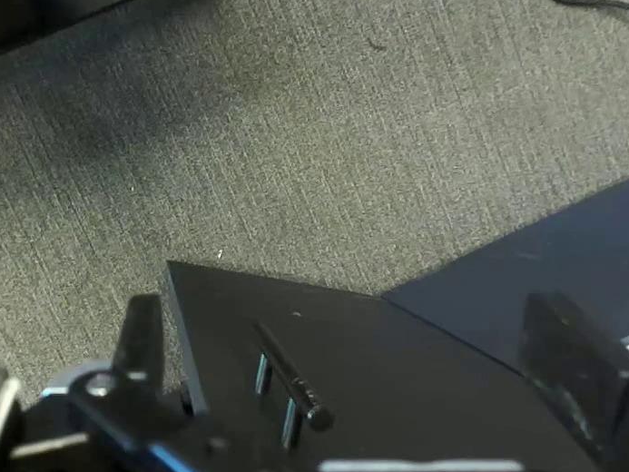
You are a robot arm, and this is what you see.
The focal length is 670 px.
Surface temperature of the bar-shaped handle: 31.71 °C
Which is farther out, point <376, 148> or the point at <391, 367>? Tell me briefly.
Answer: Point <376, 148>, by depth.
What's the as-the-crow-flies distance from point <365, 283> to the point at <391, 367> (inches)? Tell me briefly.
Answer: They're about 19.8 inches apart.
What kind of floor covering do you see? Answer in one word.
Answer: Carpet
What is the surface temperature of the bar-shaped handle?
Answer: 31.71 °C
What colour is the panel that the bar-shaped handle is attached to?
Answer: The panel is black.
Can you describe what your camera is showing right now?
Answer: I'm looking down at a grey-beige carpet with a fine woven texture. In the lower part of the view are dark, flat panels, one of which has a black bar-shaped handle on two posts. Dark parts that look like my gripper show at the lower left and lower right.
